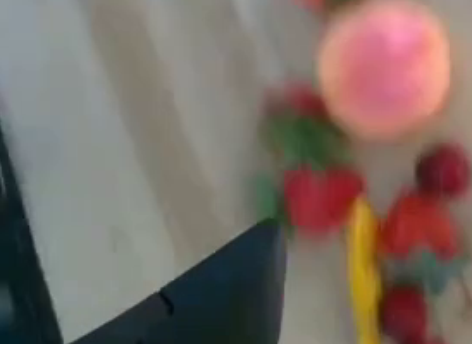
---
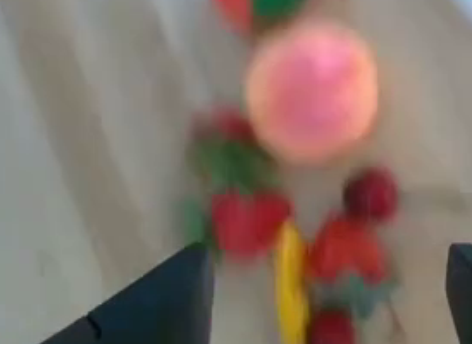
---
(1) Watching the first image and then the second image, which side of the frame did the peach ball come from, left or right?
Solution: right
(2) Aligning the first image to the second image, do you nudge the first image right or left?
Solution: left
